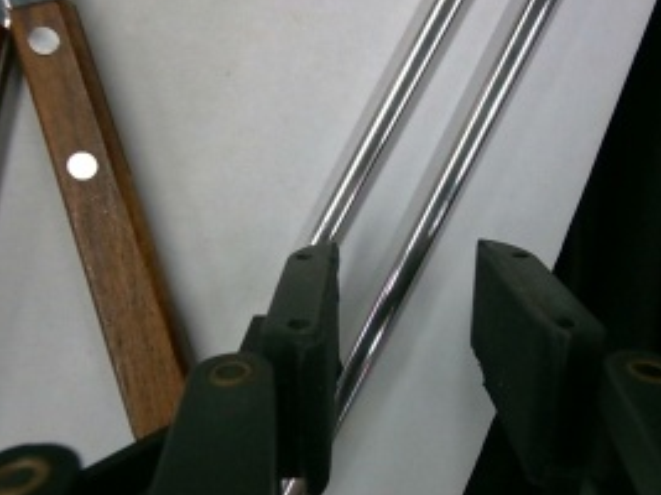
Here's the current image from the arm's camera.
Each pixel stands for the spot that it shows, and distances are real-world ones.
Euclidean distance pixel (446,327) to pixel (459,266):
15 mm
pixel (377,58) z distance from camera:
128 mm
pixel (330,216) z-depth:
127 mm
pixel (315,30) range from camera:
128 mm
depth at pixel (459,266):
127 mm
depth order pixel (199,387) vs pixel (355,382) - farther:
Pixel (355,382)
